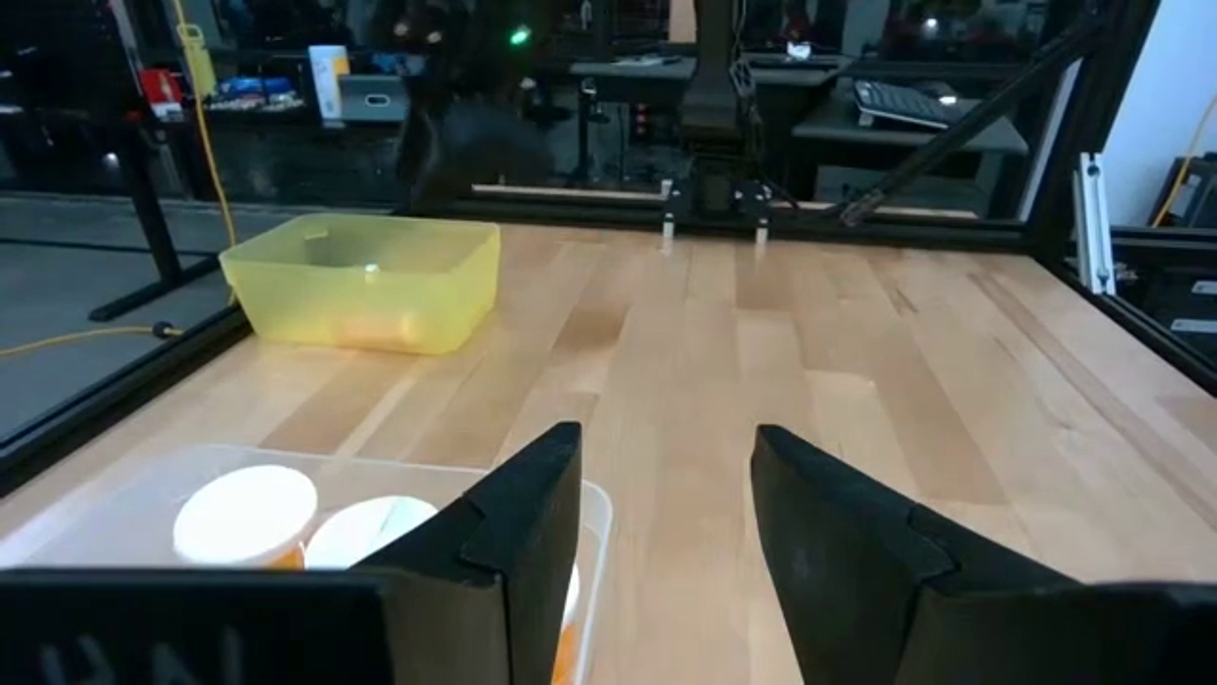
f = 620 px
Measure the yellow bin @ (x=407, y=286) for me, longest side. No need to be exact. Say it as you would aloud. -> two hundred fourteen millimetres
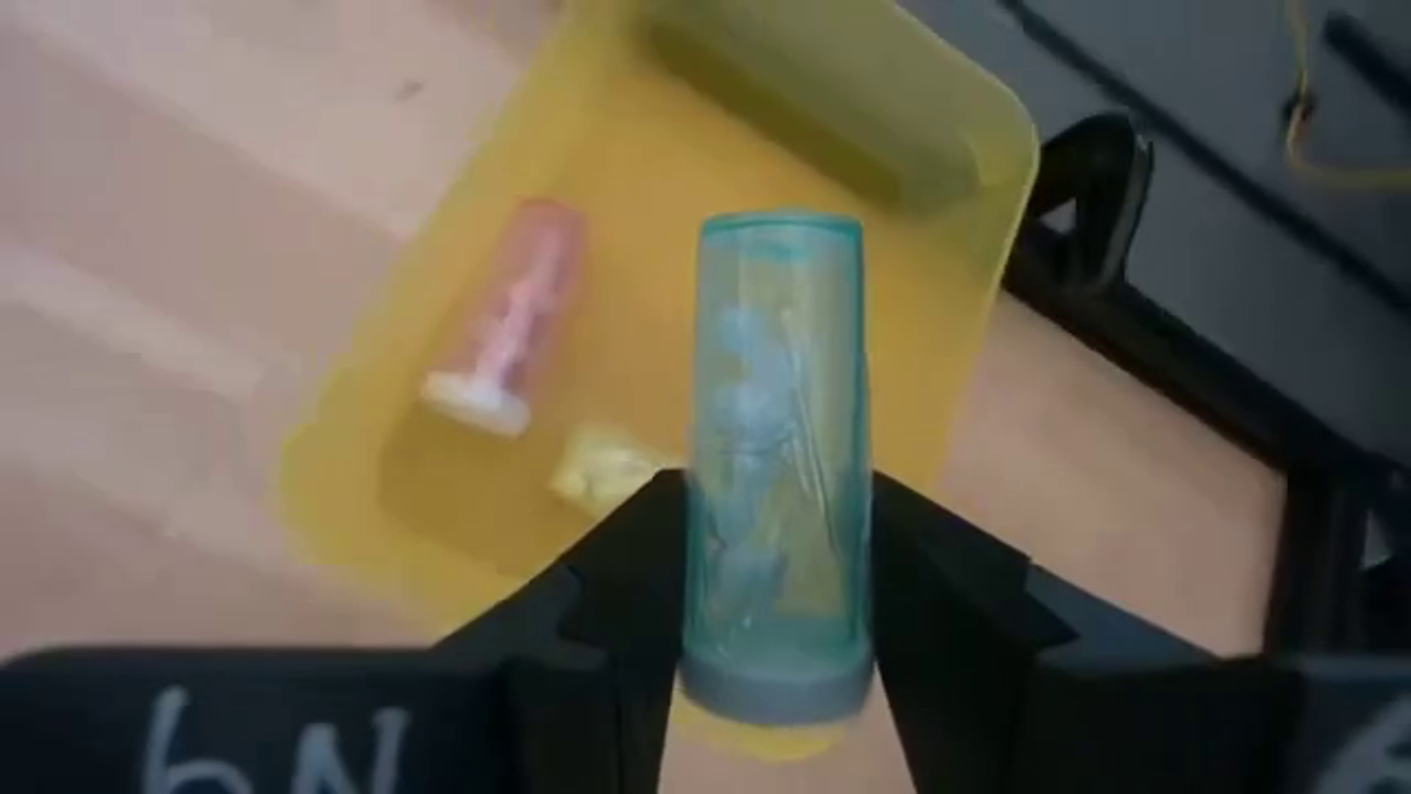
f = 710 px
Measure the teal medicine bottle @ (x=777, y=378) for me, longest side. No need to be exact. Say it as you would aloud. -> sixty-one millimetres
